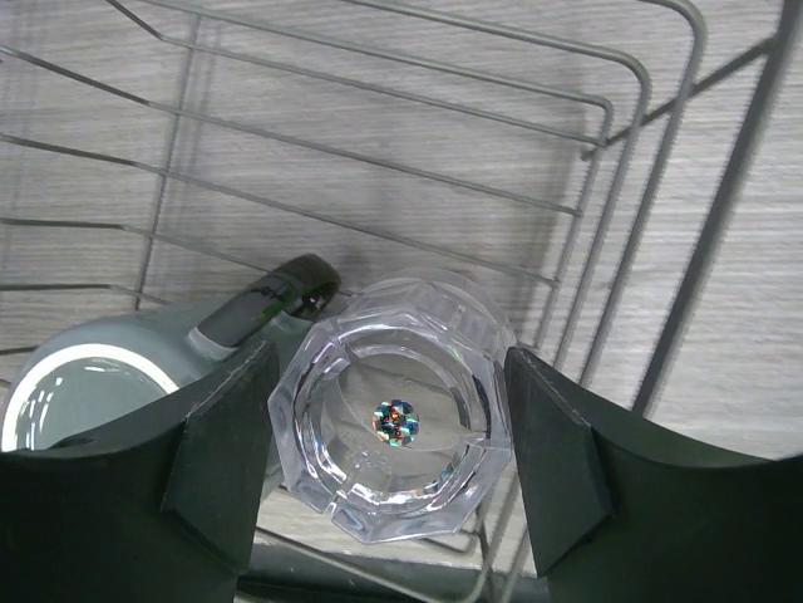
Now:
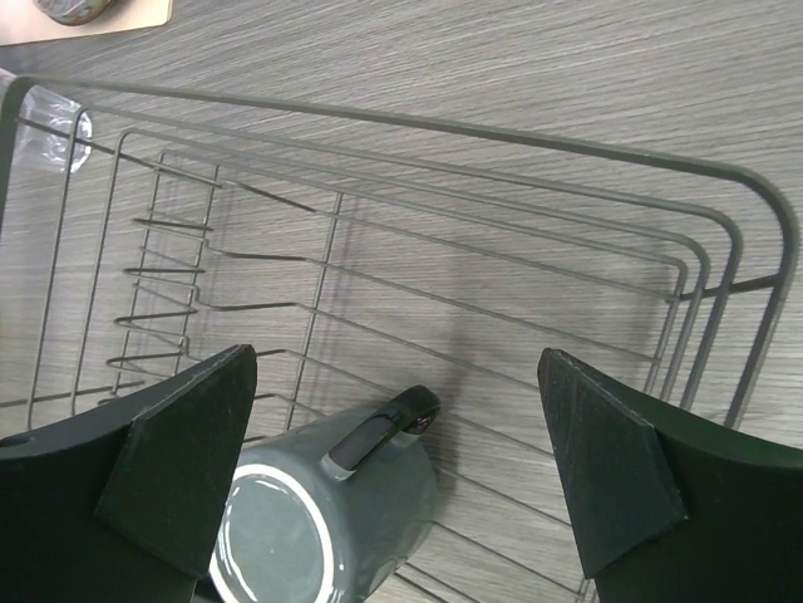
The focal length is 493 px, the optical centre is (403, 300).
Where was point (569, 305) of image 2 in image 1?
[480, 158]
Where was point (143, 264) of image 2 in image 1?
out of view
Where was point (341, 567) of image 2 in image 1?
hidden
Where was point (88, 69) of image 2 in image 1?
out of view
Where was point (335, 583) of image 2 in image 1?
hidden
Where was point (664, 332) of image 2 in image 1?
[580, 187]
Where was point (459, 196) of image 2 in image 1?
[354, 19]
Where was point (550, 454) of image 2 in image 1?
[455, 327]
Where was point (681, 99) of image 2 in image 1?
out of view
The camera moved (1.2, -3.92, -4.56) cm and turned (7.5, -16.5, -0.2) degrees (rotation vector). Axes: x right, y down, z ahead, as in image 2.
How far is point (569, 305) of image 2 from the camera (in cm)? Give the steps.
In image 1: (480, 158)
Lens distortion: small
Without the rotation = (480, 158) rotated by (-7.5, 16.5, 0.2) degrees = (633, 217)
Shift in y = 217 - 305 = -88 px
Pixels from centre = 217 - 300 = -83 px
Depth = (focal length * move down - pixels from centre * move ahead) / shift = (493 * (-3.92) - (-83) * (-4.56)) / (-88) = (-1932.56 - 378.48) / (-88) = -2311.04 / (-88) = 26.3 cm
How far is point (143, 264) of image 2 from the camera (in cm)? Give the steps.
In image 1: out of view, so can't triangulate
Depth ~ 40.7 cm
